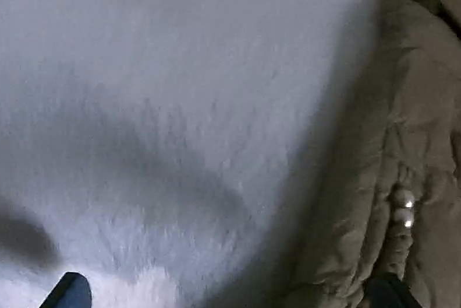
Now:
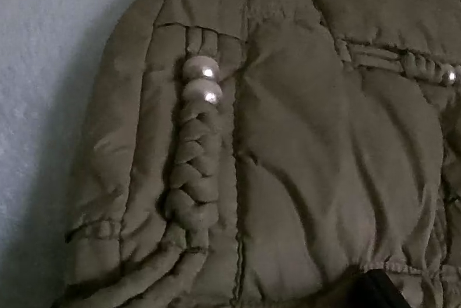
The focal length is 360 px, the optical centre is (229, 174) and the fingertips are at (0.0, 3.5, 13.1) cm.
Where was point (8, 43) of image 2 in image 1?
[244, 78]
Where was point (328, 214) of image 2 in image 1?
out of view
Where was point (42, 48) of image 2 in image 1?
[276, 101]
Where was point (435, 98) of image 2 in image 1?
out of view
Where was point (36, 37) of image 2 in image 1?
[274, 88]
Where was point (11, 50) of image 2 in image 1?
[248, 88]
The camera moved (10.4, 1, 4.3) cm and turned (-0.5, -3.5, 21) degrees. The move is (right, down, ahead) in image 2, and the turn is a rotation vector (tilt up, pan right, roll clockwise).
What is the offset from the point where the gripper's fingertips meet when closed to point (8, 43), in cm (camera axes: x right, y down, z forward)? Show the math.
Same point in image 1: (244, 78)
Lens distortion: too large to triangulate
Depth ≈ 14.4 cm
Right of the camera ≈ -10.9 cm
Down from the camera ≈ -6.5 cm
Offset = (right, down, depth) - fingertips = (-10.9, -6.5, 14.4) - (0.0, 3.5, 13.1) = (-10.9, -10.0, 1.3) cm
If I closed now, would that point be between the fingertips? no
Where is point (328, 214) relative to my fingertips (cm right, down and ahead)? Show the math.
Same point in image 1: out of view, so can't triangulate
Depth ≈ 10.0 cm
Right of the camera = (x - centre x) · depth / focal length = (328 - 229) · 10.0 / 360 = 2.8 cm
Down from the camera = (y - centre y) · depth / focal length = (214 - 174) · 10.0 / 360 = 1.1 cm
Offset = (right, down, depth) - fingertips = (2.8, 1.1, 10.0) - (0.0, 3.5, 13.1) = (2.8, -2.4, -3.1) cm
If I closed now, would that point be between the fingertips? no
